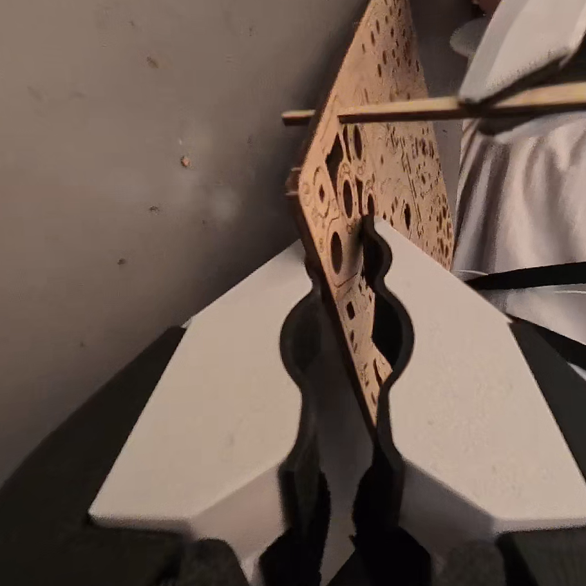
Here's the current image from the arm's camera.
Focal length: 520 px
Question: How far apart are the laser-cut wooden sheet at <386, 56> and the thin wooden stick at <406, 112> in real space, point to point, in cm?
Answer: ~6.0 cm.

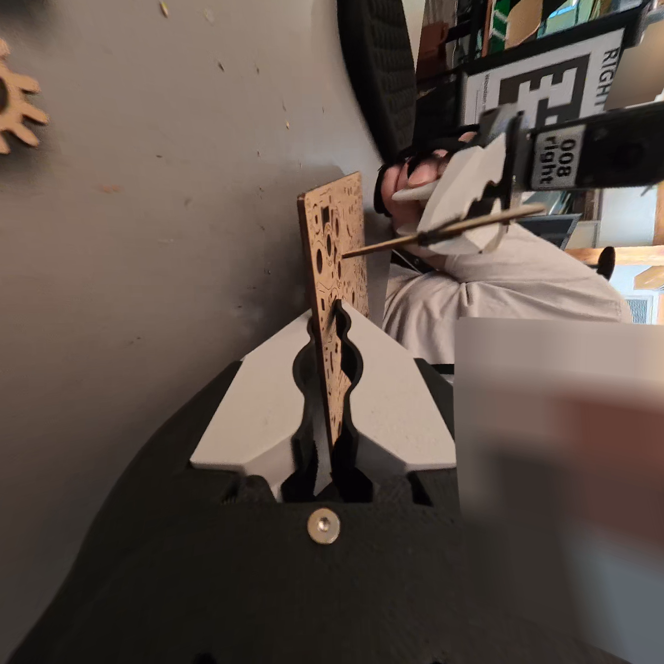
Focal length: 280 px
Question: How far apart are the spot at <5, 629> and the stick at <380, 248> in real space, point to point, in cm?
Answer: ~19.8 cm.

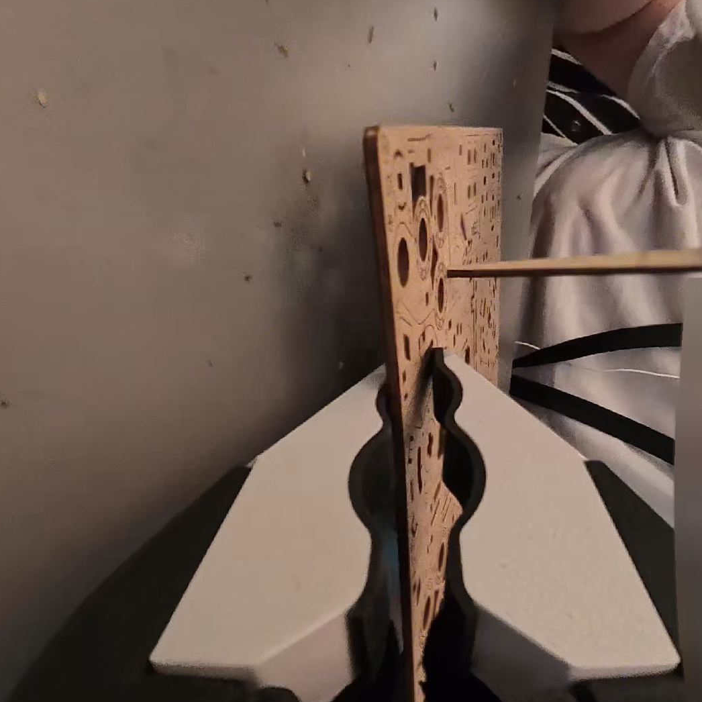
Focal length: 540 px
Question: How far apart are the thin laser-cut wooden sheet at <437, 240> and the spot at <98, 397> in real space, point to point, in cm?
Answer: ~8.9 cm.

